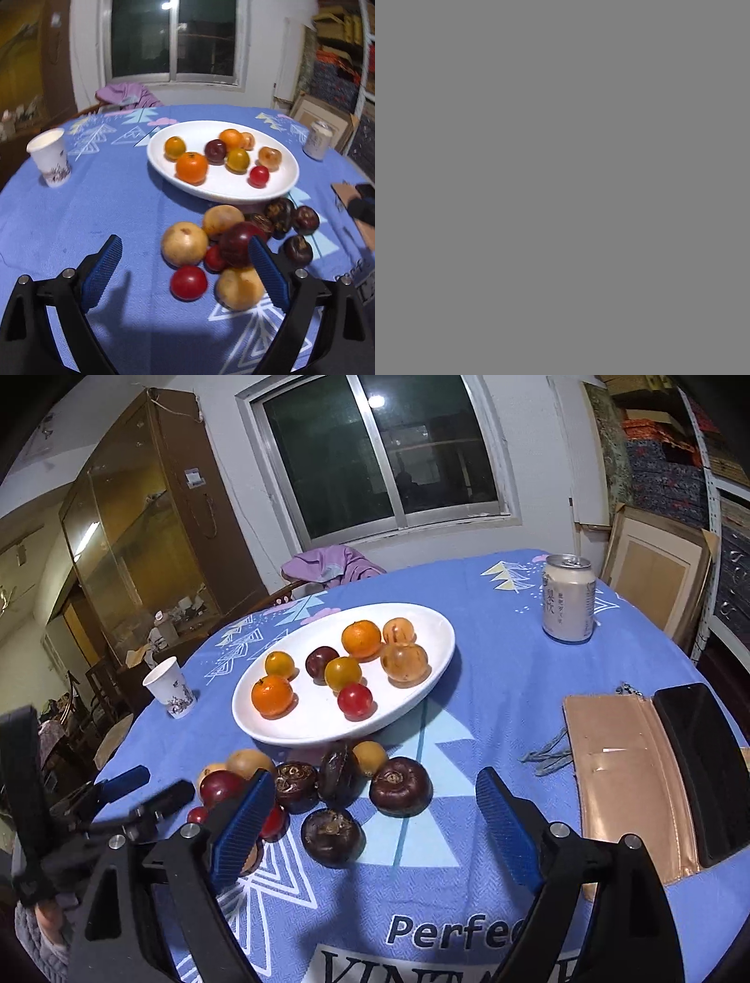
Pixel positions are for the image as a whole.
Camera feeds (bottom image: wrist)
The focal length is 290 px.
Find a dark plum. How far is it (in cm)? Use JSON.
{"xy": [321, 663], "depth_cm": 30.7}
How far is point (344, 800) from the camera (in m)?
0.198
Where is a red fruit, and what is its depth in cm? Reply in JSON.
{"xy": [355, 700], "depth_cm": 25.0}
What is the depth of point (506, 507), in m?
1.111
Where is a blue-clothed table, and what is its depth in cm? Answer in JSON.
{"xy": [492, 674], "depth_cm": 27.0}
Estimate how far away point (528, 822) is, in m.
0.074
